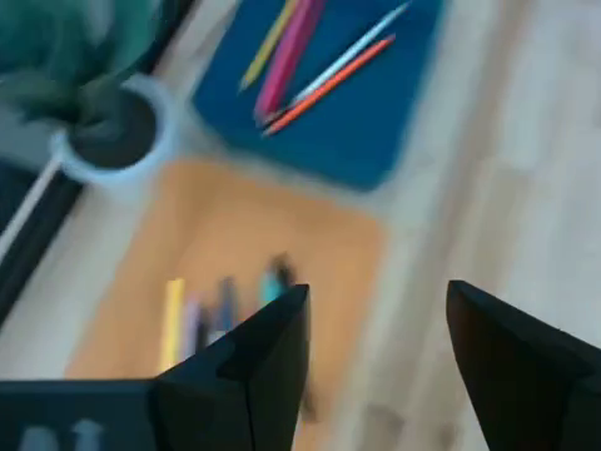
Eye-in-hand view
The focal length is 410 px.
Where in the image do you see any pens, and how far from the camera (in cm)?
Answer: x=220, y=308, 36.3 cm
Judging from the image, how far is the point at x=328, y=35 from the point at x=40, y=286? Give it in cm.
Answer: 37.2 cm
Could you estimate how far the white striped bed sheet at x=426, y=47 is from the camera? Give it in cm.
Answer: This photo doesn't show any white striped bed sheet.
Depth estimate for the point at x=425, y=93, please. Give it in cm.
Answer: 41.7 cm
